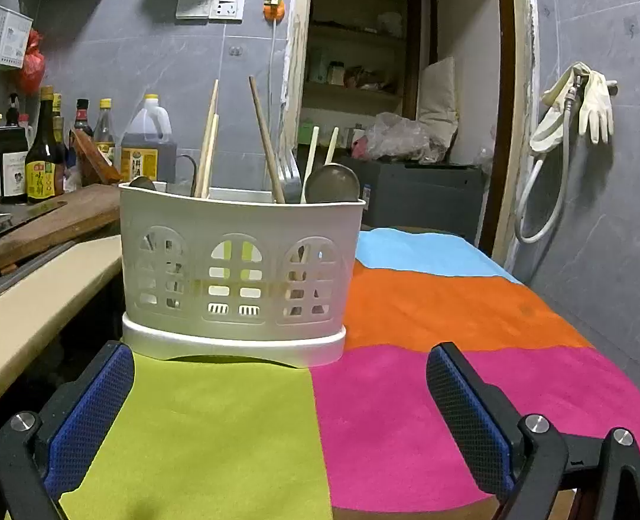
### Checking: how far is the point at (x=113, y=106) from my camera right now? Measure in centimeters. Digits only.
75.9

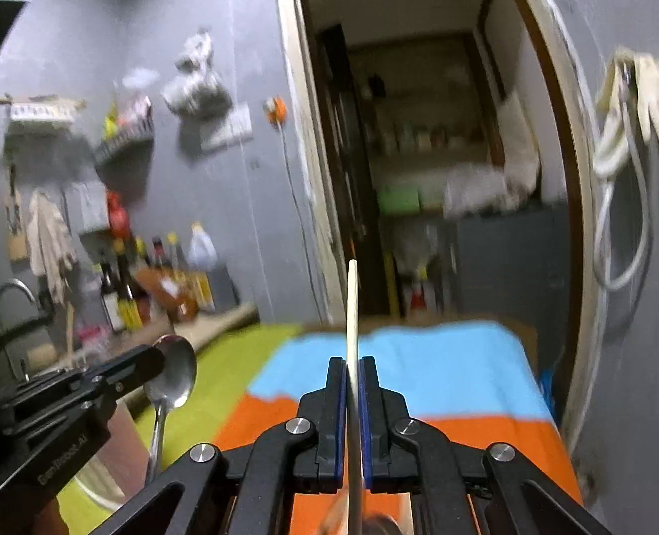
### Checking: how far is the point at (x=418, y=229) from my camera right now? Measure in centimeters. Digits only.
190.0

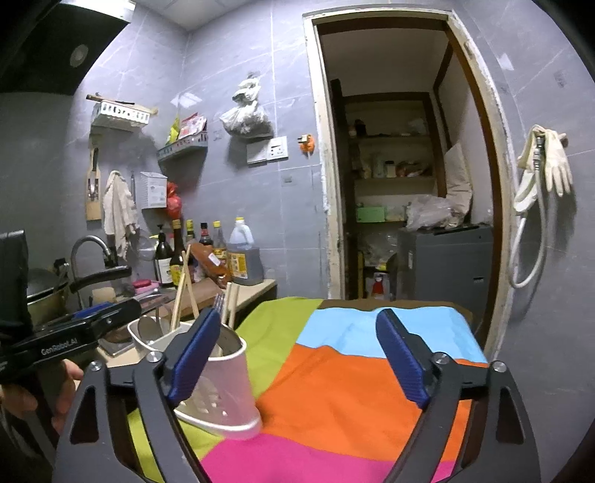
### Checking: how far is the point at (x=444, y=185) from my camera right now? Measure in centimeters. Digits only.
160.1

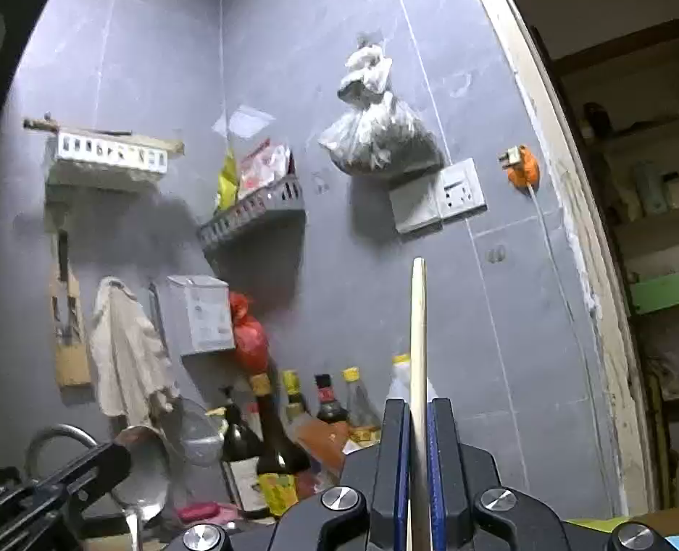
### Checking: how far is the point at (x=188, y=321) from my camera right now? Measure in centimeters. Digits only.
86.6

